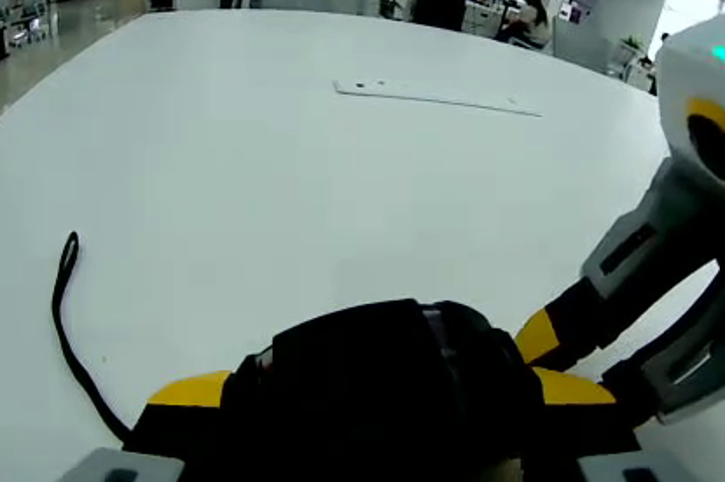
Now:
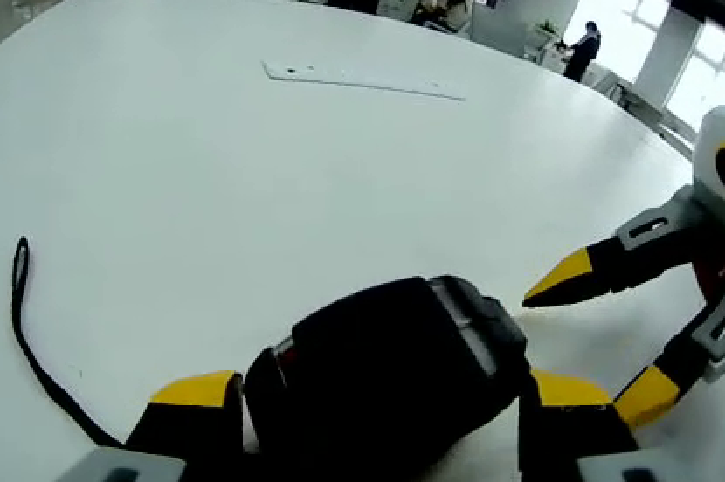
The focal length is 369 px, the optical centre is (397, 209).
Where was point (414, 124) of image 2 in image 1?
[483, 140]
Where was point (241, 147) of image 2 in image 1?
[301, 159]
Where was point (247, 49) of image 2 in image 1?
[319, 65]
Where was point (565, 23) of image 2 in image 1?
[648, 37]
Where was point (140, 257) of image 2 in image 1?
[187, 257]
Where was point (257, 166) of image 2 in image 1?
[314, 178]
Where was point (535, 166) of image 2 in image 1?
[608, 185]
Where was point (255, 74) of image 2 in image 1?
[324, 88]
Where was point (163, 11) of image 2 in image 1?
[239, 26]
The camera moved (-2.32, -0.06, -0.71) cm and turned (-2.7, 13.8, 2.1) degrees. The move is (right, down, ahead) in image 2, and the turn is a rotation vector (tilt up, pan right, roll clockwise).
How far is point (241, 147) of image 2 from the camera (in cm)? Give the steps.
In image 1: (301, 159)
Lens distortion: too large to triangulate
Estimated depth ≈ 25.7 cm
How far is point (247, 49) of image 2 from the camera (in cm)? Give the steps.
In image 1: (319, 65)
Lens distortion: too large to triangulate
Estimated depth ≈ 43.7 cm
